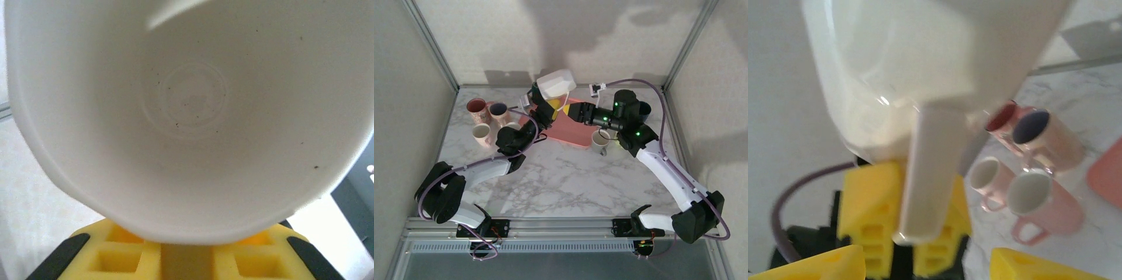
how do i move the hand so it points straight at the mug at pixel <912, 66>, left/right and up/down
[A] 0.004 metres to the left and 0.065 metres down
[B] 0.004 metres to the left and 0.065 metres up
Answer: [B] 0.004 metres to the left and 0.065 metres up
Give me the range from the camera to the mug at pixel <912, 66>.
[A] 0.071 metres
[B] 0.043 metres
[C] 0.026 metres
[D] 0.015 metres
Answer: [A] 0.071 metres
